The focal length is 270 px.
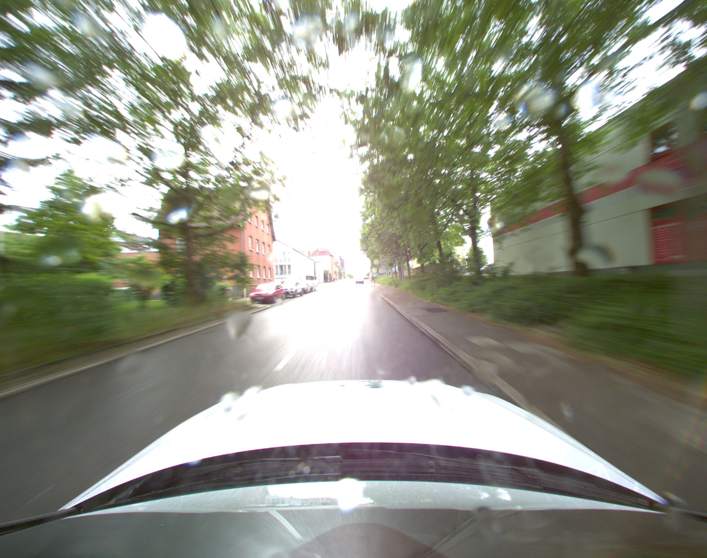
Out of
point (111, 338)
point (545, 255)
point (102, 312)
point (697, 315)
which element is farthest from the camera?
point (545, 255)

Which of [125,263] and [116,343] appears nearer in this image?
[116,343]

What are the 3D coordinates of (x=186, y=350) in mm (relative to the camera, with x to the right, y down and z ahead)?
(-3736, 1575, 6161)

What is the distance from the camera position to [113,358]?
5325 mm

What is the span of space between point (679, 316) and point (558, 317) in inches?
100

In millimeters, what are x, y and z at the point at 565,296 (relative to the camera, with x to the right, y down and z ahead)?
(5384, 438, 6865)

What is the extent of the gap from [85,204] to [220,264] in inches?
211

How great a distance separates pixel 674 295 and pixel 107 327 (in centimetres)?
1056

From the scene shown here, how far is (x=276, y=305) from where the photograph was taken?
15.7 m

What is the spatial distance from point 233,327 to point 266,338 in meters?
2.15

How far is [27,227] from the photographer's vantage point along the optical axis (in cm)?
1497

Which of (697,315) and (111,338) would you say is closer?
(697,315)

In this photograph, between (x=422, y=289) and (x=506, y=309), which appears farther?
(x=422, y=289)

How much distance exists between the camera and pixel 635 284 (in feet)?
22.5

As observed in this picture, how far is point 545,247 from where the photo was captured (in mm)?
19158

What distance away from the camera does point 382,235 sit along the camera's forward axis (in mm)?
20939

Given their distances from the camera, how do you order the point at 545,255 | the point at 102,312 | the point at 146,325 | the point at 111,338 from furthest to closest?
the point at 545,255 → the point at 146,325 → the point at 111,338 → the point at 102,312

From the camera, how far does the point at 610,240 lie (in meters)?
14.2

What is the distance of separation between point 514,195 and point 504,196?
7.4 inches

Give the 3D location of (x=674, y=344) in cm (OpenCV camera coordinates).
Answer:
(421, 84, 353)

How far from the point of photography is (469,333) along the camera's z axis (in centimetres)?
664

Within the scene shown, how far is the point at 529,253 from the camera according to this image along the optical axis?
21.0 metres

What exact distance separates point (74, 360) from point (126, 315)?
126cm
